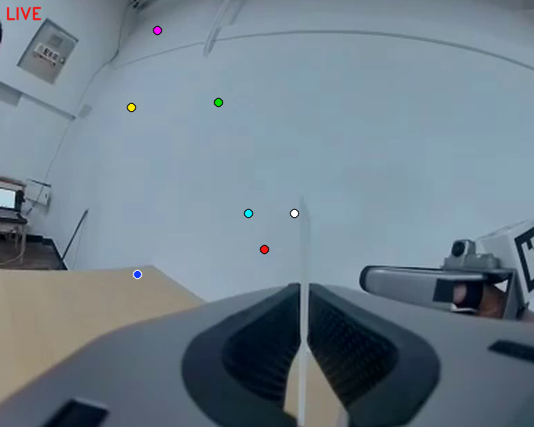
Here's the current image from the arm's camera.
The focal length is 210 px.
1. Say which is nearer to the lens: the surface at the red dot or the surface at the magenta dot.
surface at the red dot
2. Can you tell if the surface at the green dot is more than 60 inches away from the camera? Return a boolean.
False
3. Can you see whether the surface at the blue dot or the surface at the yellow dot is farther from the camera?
surface at the yellow dot
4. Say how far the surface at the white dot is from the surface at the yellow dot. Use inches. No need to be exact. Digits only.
60
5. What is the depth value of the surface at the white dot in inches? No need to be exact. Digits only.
30
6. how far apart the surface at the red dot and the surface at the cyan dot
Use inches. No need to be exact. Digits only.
6
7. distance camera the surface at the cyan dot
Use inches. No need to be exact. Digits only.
33
